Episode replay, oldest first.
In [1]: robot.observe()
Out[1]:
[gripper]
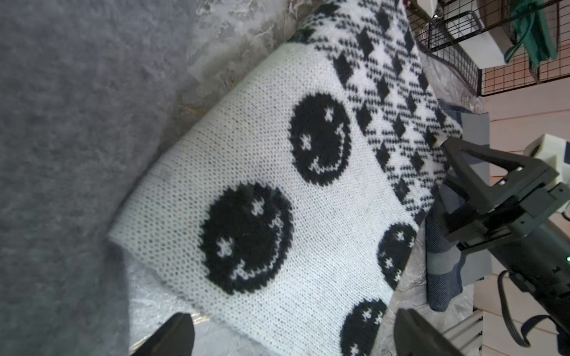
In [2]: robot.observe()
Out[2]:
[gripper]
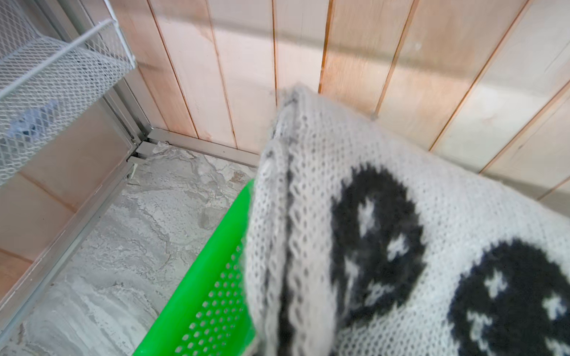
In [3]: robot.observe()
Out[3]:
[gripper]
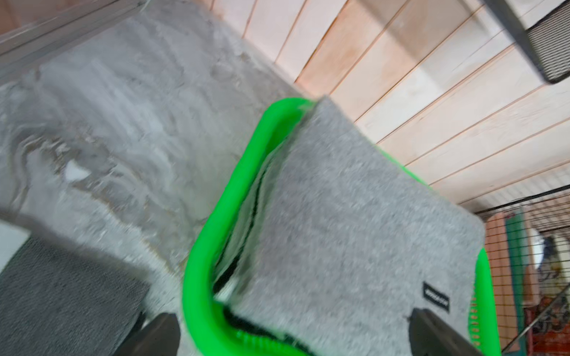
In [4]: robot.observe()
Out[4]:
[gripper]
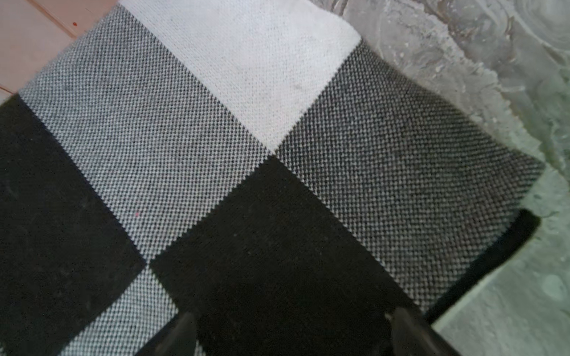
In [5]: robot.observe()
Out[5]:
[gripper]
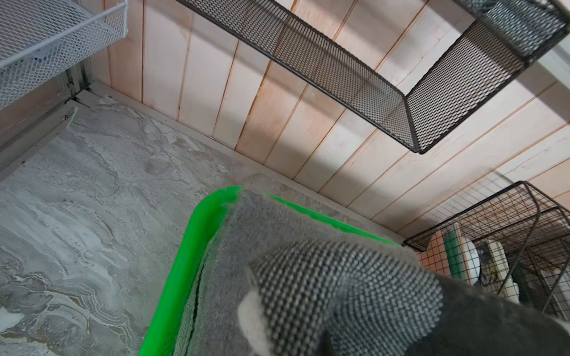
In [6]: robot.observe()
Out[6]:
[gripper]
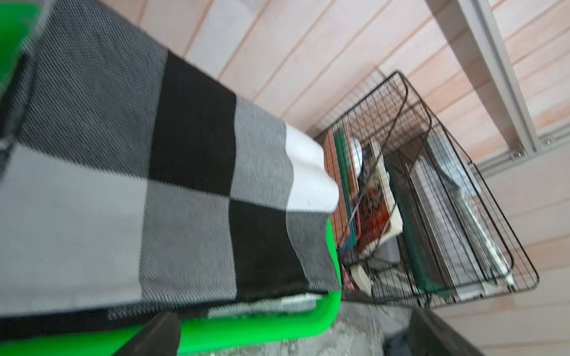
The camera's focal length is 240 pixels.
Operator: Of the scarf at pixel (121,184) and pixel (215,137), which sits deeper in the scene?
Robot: pixel (215,137)
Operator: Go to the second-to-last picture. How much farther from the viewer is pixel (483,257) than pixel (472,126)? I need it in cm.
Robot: 6.5
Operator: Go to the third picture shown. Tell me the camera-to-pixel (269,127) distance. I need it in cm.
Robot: 25.8
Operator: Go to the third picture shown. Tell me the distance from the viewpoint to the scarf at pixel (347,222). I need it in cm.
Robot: 23.6
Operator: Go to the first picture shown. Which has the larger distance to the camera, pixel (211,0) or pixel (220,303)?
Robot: pixel (211,0)
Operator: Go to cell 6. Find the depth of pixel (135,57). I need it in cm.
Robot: 21.9
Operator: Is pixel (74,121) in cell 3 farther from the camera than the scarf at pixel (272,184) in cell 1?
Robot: Yes.
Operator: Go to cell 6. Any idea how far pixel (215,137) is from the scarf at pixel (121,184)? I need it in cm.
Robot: 9.3
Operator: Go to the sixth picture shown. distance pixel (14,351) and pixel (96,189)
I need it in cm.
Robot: 9.3
